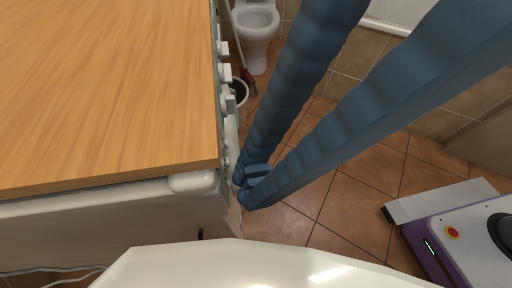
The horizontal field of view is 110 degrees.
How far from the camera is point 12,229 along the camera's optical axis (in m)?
0.17

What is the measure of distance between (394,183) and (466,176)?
17.69 inches

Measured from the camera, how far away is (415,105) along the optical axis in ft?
0.23

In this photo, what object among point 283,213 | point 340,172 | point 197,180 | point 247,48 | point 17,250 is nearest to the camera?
point 197,180

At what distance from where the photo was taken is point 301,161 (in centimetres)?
12.0

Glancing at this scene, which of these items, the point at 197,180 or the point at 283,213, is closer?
the point at 197,180

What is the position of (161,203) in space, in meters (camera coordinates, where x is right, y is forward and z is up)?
(-0.090, 0.173, -0.057)

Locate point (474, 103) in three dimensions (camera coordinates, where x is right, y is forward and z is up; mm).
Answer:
(1141, 946, 212)

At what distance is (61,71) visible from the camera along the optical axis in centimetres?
20.5

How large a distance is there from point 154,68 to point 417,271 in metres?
1.24

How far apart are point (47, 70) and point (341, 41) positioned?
12.06 inches

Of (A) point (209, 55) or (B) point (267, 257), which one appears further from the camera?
(A) point (209, 55)

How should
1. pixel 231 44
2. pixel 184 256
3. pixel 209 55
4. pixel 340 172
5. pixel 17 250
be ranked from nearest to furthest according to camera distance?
1. pixel 184 256
2. pixel 209 55
3. pixel 17 250
4. pixel 340 172
5. pixel 231 44

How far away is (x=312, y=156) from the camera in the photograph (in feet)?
0.36

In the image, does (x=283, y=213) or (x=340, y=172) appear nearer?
(x=283, y=213)

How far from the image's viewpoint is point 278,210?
37.68 inches

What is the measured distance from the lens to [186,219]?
24.0 centimetres

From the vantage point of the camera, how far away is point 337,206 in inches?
38.23

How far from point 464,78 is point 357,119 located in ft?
0.11

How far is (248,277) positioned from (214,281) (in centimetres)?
2.2

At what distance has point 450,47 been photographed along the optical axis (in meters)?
0.05

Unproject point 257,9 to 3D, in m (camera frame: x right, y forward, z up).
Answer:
(0.012, 1.407, 1.045)

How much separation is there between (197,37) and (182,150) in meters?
0.18
